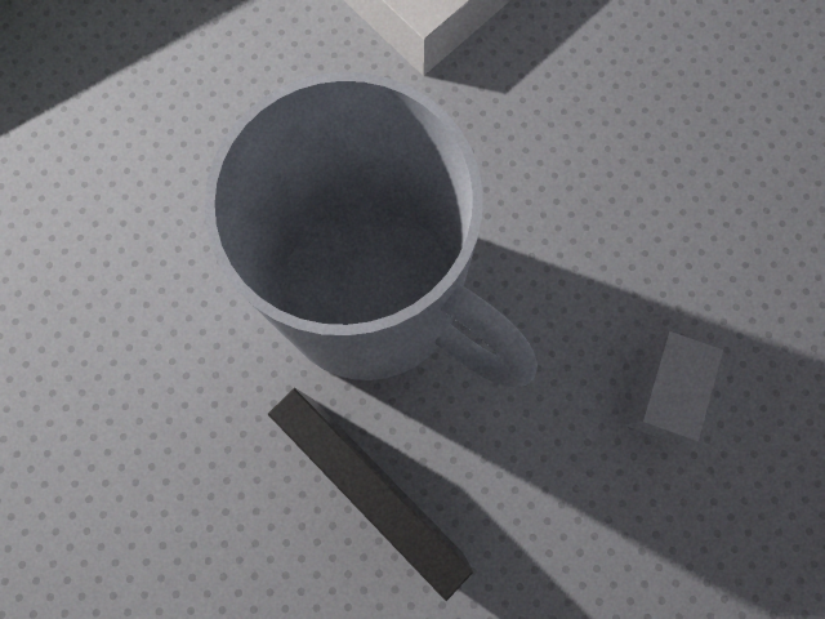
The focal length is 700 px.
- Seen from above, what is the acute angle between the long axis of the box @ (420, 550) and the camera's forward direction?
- About 45 deg
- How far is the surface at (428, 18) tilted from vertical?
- About 90 deg
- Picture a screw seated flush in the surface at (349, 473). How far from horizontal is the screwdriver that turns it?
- About 90 deg
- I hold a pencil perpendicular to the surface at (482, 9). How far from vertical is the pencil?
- About 90 deg
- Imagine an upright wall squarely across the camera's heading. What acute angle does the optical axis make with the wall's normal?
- About 78 deg
